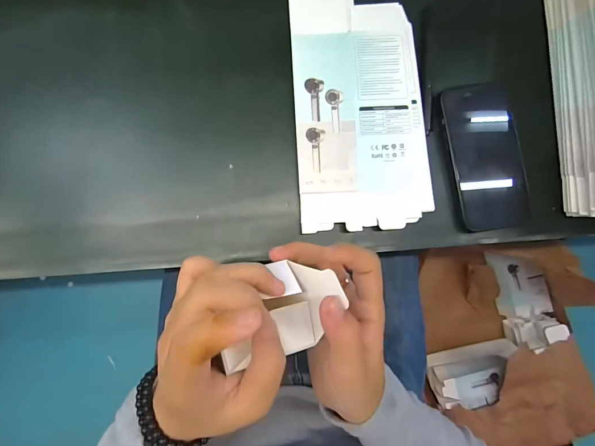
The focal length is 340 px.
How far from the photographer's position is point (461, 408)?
0.93 metres

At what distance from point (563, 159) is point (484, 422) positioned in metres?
0.84

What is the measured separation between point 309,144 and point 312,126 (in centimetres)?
1.9

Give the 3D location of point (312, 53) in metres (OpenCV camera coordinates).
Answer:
(0.015, -0.171, 0.329)

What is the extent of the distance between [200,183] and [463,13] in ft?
1.13

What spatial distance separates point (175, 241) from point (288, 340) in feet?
0.54

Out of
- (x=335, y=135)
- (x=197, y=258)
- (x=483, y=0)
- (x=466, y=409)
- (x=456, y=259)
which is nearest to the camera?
(x=197, y=258)

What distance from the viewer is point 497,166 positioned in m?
0.34

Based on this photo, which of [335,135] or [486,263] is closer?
[335,135]

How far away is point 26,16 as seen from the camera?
32.7 cm

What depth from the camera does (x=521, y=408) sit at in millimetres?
959

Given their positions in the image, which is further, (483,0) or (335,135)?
(483,0)

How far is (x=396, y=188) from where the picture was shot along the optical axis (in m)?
0.33

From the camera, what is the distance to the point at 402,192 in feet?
1.07

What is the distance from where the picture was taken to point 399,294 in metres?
0.51

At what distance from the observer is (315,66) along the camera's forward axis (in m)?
0.33

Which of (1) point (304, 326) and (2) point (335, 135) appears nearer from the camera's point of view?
(1) point (304, 326)

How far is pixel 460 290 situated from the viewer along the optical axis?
105.3cm

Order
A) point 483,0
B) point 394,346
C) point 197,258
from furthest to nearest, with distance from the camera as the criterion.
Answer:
point 394,346 > point 483,0 > point 197,258

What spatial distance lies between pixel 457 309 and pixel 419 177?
88.5 centimetres

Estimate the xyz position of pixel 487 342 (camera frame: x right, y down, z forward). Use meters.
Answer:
(0.581, 0.358, 1.088)

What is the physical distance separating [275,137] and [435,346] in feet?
3.33

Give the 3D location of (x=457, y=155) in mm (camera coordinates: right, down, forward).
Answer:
(161, -69, 340)
